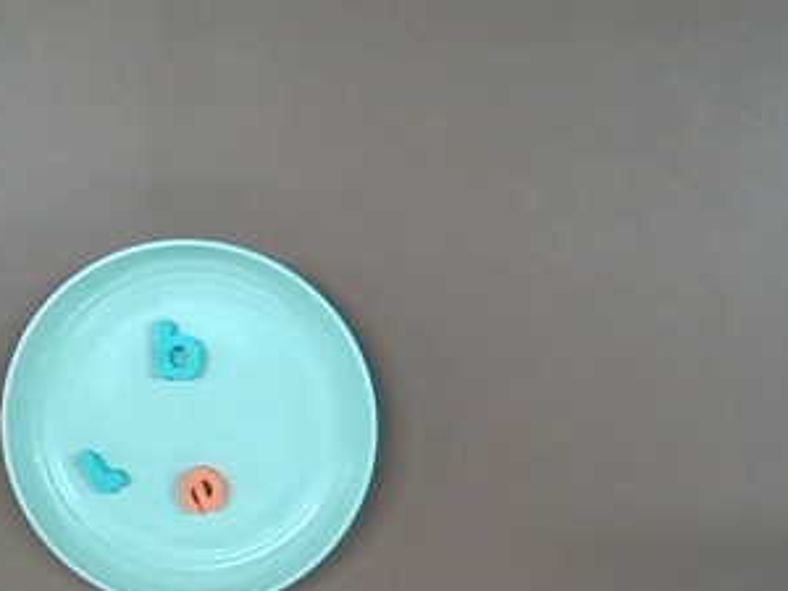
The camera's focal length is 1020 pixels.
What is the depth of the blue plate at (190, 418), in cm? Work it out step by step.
True size ≈ 19.8 cm
Edges: (3, 425), (376, 425)
Size in pixels = 376 - 3 = 373 px
Distance from the camera = focal length × true size / size in pixels = 1020 × 19.8 / 373 = 54.1 cm
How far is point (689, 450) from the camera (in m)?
0.555
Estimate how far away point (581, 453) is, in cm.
55.7
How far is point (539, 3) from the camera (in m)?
0.528
